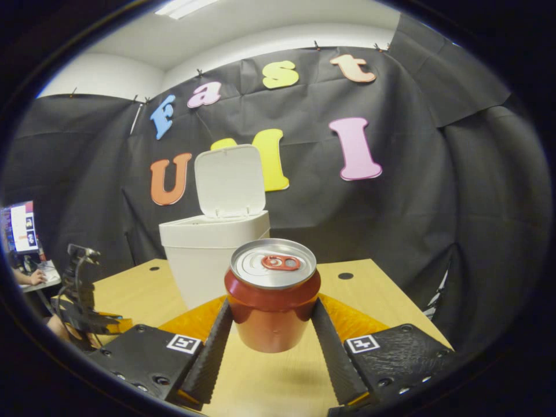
Depth estimate for the spot at pixel x=393, y=250, please. In millimeters, please.
Roughly 645 millimetres
How far off is the spot at pixel x=190, y=219 from whoever took this picture, in millimeters?
Roughly 437 millimetres
The spot at pixel x=294, y=112 — depth, in millimeters?
Roughly 741 millimetres
Which has the larger depth value, the spot at pixel x=145, y=249 or the spot at pixel x=245, y=106?
The spot at pixel x=145, y=249
